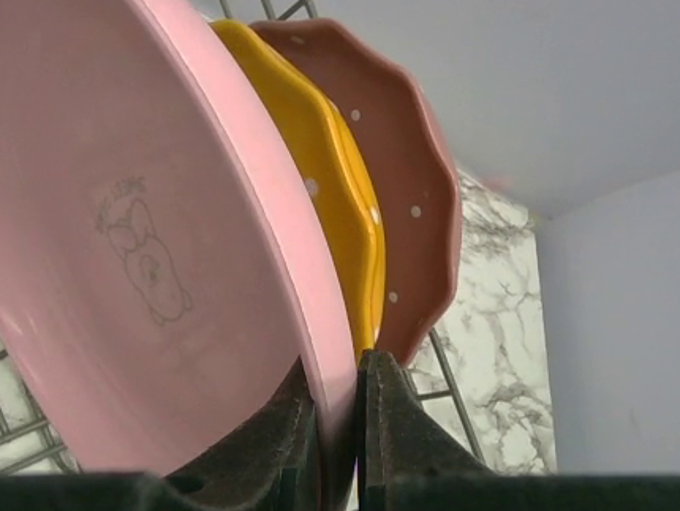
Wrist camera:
<question>What's the straight distance from the point at x=513, y=113 over to the point at x=532, y=437 (cm)?</question>
<answer>32.0</answer>
<question>Let me know how far beyond the point at x=219, y=203 the point at x=513, y=113 sits along the viewing direction. I need it in cm.</question>
<answer>42.3</answer>
<question>How far would I have to move to get from the point at x=283, y=41 to the point at x=478, y=299 in a straight line (cm)?</question>
<answer>37.2</answer>
<question>How far away does the point at x=302, y=418 sit from the point where this was shot (cm)?</question>
<answer>10.1</answer>
<question>Is the point at x=478, y=299 more than 30 cm from where the picture was taken? Write 1 for yes and 0 for no.</question>
<answer>1</answer>
<question>Tell me the distance from the camera to the point at x=143, y=344. I need it in cm.</question>
<answer>21.1</answer>
<question>Can you tell how far the point at x=532, y=437 is from the camera (cm)?</question>
<answer>60.9</answer>
